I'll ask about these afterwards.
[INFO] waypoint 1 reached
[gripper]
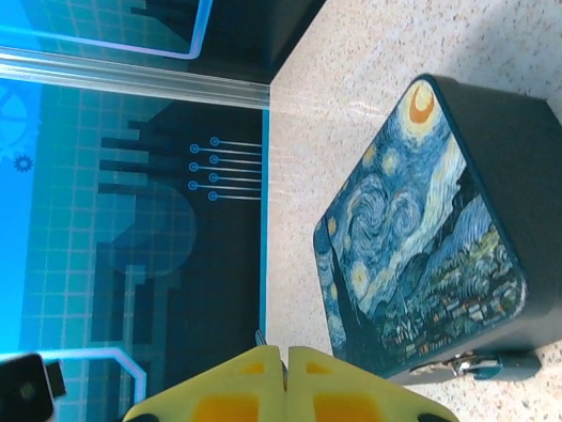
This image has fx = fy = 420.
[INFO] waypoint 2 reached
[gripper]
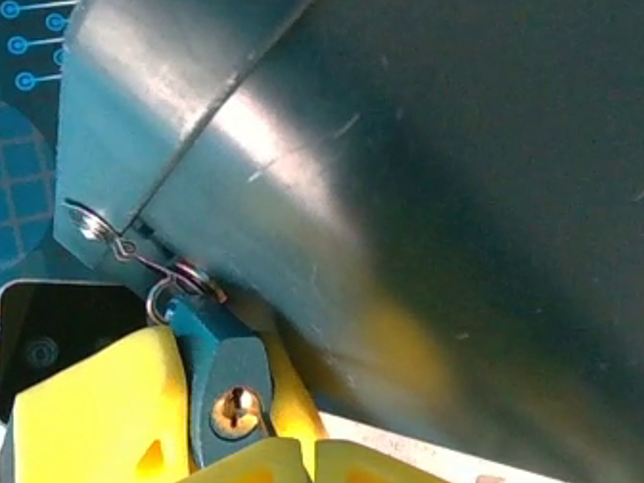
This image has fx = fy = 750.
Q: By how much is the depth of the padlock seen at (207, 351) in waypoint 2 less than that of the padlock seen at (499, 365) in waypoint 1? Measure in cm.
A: 10.2 centimetres.
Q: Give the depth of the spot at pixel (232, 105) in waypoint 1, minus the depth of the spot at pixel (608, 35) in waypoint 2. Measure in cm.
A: 77.2 centimetres.
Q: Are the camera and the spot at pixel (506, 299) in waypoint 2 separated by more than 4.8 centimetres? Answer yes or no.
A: Yes.
